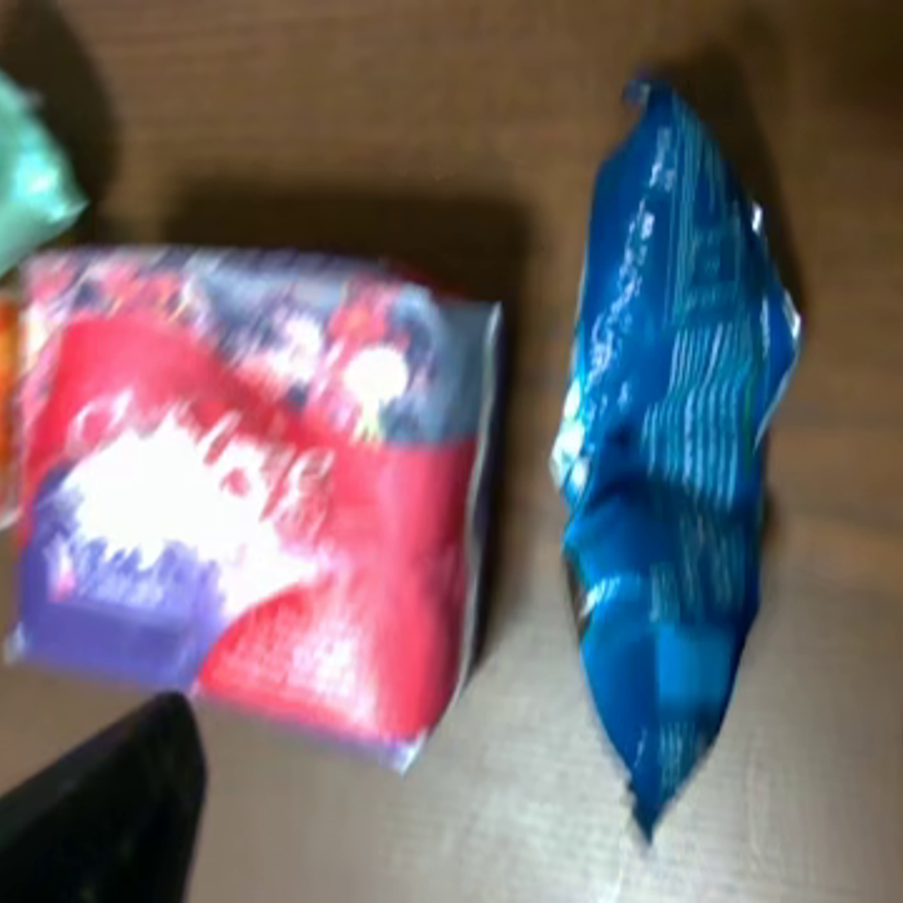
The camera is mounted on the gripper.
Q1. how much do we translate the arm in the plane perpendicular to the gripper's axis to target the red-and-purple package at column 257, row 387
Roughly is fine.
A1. left by 3 inches; up by 0 inches

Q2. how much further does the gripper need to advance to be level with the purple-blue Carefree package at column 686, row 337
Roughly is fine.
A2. 4 inches

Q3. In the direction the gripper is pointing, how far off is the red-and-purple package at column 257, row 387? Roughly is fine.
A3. 4 inches

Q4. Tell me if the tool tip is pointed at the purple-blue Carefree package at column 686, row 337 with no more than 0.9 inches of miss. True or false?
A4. false

